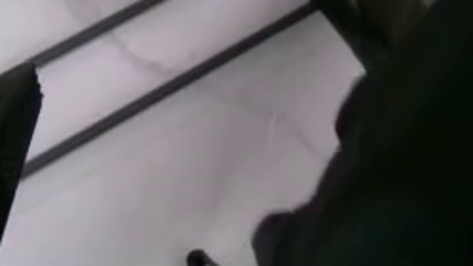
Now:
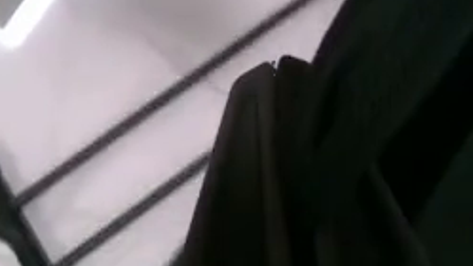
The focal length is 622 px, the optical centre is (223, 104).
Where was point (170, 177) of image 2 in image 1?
[56, 141]
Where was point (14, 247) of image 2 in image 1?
out of view
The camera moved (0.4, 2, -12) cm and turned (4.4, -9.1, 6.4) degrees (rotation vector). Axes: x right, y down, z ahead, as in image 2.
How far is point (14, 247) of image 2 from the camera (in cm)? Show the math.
Same point in image 1: out of view, so can't triangulate
Estimated depth: about 95.2 cm
